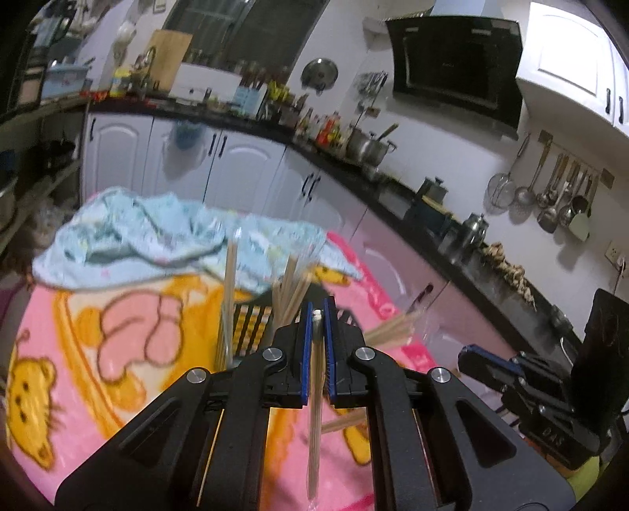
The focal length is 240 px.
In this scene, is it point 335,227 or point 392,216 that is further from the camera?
point 335,227

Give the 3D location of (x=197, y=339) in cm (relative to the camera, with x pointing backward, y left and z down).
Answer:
(-30.9, 17.2, 13.1)

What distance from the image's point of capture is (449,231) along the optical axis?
0.904m

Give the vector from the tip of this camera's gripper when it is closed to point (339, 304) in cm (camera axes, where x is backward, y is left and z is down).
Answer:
(-38.9, -5.6, 8.4)

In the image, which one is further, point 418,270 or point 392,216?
point 392,216

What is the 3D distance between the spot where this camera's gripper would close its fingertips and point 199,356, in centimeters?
25.3

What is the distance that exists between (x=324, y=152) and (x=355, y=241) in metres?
0.554

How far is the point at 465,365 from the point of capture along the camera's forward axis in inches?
4.81

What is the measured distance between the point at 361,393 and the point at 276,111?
1915 mm

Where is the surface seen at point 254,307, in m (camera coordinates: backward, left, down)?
(-0.264, 0.068, 0.065)

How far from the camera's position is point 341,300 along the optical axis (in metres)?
0.533

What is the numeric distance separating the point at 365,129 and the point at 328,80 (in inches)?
22.17

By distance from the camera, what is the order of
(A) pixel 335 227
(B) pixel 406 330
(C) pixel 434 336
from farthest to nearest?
(A) pixel 335 227
(C) pixel 434 336
(B) pixel 406 330

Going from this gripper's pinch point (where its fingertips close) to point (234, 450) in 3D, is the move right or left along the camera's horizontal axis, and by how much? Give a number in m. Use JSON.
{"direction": "left", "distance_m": 0.018}

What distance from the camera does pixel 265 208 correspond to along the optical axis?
5.204 feet

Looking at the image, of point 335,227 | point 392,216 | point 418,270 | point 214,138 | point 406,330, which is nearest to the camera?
point 406,330

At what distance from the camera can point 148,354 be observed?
0.818ft

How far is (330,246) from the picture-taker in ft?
2.395

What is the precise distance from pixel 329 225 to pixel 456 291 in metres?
0.588

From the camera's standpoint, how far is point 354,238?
2.868ft

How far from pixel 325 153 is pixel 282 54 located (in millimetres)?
1150

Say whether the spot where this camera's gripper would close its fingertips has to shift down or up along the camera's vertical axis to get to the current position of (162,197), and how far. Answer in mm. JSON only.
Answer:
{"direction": "up", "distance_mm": 156}

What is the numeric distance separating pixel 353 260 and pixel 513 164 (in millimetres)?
896

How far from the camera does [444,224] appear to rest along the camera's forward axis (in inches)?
28.29

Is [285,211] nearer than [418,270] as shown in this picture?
No

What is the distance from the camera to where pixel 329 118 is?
1.534 m

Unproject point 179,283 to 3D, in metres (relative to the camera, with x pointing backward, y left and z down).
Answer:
(-0.378, 0.237, 0.059)
